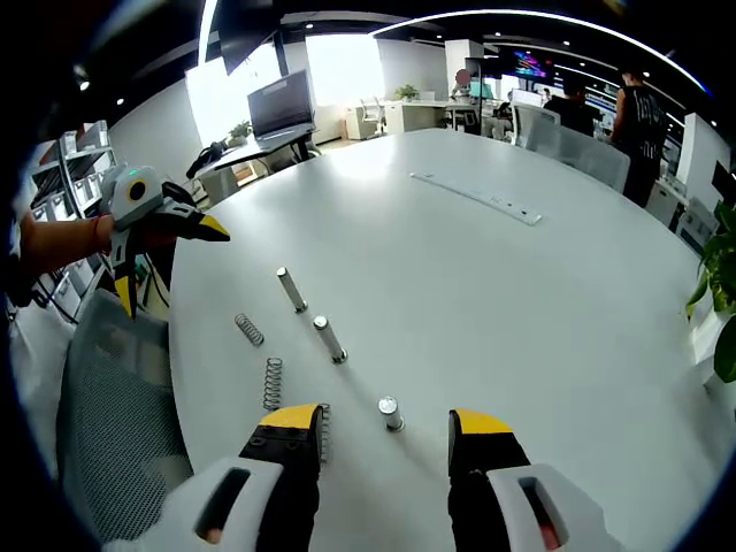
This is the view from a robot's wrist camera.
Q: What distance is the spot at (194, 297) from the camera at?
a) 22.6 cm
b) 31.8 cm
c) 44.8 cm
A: b) 31.8 cm
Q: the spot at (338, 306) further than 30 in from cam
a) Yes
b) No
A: b) No
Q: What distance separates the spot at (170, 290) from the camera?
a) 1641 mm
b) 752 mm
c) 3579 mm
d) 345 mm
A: d) 345 mm
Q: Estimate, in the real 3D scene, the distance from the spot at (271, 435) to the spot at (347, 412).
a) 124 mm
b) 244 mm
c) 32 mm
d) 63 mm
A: a) 124 mm
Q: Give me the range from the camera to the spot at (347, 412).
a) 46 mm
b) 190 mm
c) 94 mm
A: b) 190 mm
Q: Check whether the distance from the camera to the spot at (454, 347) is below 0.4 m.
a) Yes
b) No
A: a) Yes
